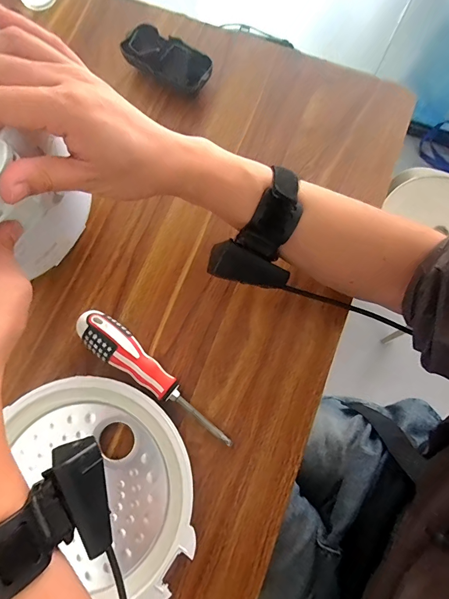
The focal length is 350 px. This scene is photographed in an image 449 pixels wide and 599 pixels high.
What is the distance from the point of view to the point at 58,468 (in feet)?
0.71

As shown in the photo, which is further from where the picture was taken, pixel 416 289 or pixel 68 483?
pixel 416 289

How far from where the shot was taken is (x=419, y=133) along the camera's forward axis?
124.7 cm

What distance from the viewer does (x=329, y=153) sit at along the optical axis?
16.39 inches

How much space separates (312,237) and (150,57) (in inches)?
12.46

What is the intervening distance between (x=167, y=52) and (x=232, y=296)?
0.30 metres

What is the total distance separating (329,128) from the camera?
0.42 metres

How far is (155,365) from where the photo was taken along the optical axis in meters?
0.34

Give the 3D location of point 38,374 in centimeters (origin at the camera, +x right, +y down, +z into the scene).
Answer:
(-18.7, 7.5, 35.1)

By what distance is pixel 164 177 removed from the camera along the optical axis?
0.834ft

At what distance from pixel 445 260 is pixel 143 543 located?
34.4 cm

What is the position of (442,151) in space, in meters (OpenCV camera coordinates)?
(0.752, -0.508, 1.202)

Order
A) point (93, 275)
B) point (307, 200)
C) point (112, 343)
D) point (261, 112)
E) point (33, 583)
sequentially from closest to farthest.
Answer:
point (33, 583)
point (307, 200)
point (112, 343)
point (93, 275)
point (261, 112)

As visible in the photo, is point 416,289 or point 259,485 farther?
point 259,485

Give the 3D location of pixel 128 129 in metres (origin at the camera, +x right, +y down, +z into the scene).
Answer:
(-0.064, -0.113, 0.232)

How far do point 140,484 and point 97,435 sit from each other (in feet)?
0.20

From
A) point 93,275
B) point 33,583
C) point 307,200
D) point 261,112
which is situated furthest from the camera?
point 261,112

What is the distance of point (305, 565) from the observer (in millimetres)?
382

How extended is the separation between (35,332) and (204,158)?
24.6 centimetres

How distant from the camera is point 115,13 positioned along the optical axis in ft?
1.51

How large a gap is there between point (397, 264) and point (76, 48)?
0.47 m

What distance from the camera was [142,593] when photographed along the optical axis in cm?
29.4

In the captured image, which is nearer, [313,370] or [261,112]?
[313,370]
